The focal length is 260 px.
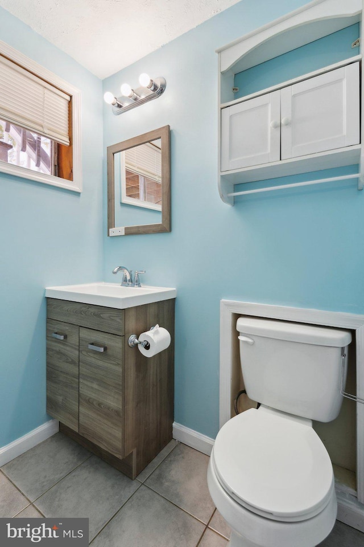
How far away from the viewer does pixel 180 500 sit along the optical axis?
1.20 metres

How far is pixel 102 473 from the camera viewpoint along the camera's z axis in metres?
1.35

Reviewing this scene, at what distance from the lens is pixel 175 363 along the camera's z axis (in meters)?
1.61

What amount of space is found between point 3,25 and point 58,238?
117cm

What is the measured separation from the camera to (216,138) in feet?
4.65

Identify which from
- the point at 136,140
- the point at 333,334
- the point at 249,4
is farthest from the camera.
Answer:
the point at 136,140

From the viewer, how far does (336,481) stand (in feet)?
3.77

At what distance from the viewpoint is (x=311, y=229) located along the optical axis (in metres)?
1.18

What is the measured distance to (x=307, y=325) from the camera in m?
1.21

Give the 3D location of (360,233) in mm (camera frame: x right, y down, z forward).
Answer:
(754, -169, 1084)

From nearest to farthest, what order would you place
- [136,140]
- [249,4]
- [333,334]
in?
[333,334] < [249,4] < [136,140]

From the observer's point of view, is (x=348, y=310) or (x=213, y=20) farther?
(x=213, y=20)

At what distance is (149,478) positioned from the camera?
4.32ft

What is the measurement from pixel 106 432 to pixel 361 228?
152 centimetres

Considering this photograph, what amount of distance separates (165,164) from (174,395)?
144 cm

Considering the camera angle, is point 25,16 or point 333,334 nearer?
point 333,334

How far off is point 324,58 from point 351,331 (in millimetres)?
1225

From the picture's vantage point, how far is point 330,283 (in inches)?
45.1

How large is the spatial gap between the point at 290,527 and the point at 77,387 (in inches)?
44.5

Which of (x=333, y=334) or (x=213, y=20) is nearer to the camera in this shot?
(x=333, y=334)

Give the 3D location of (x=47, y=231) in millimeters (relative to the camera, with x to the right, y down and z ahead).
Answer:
(-852, -268, 1628)

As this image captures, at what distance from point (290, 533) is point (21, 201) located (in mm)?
1834

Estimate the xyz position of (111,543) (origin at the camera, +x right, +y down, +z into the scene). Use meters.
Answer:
(-0.28, 1.06, 1.01)
